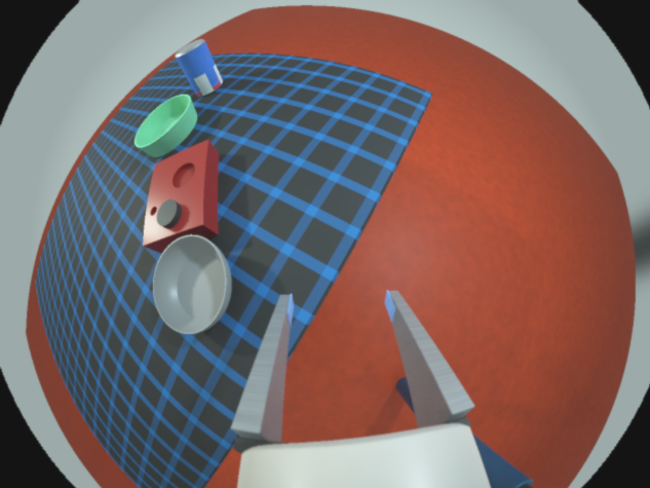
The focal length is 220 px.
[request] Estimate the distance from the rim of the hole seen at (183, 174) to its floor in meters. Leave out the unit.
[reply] 0.008
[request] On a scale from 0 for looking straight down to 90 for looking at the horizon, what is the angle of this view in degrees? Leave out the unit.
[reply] 17
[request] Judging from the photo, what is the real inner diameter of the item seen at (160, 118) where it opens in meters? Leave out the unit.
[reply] 0.130
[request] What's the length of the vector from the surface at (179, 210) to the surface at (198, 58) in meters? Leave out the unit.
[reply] 0.322
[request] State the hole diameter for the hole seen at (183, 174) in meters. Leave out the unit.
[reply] 0.039
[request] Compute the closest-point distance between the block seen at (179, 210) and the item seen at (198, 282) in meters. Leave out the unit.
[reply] 0.008
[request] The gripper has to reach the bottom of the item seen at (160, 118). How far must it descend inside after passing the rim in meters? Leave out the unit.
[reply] 0.039
